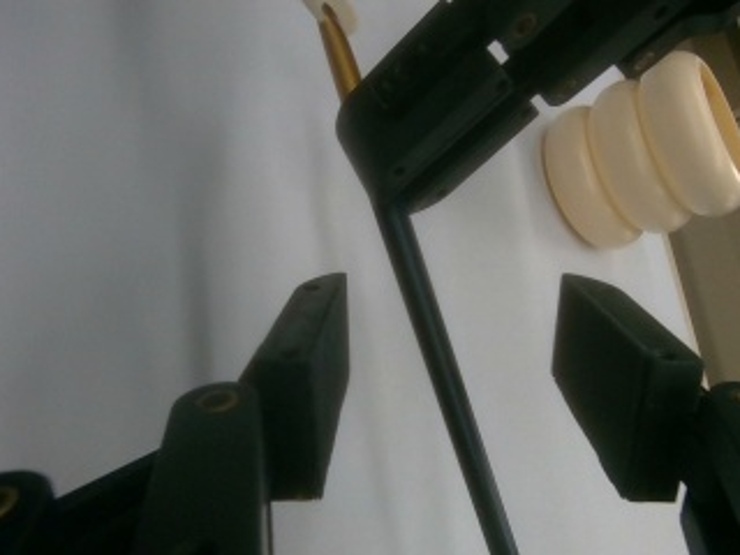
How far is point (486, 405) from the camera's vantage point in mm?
225

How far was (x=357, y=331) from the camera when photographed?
0.187 meters

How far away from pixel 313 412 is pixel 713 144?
280mm

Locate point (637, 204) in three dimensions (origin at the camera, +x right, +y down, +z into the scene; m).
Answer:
(0.159, -0.043, 0.288)

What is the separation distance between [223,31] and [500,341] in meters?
0.177

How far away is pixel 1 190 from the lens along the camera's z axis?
12.6 cm

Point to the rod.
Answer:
[438,357]

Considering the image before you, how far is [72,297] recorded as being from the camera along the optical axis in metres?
0.130

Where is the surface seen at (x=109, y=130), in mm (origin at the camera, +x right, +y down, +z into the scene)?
(-73, -41, 146)

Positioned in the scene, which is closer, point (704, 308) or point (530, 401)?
point (530, 401)

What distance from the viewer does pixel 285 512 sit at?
150 mm

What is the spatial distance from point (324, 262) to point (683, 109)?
0.699ft

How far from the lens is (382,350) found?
192mm

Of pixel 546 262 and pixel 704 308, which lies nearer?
pixel 546 262

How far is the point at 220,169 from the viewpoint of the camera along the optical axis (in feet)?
0.544

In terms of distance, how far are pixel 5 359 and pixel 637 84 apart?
1.029 feet

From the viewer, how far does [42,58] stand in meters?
0.139

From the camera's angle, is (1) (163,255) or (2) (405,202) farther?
(1) (163,255)
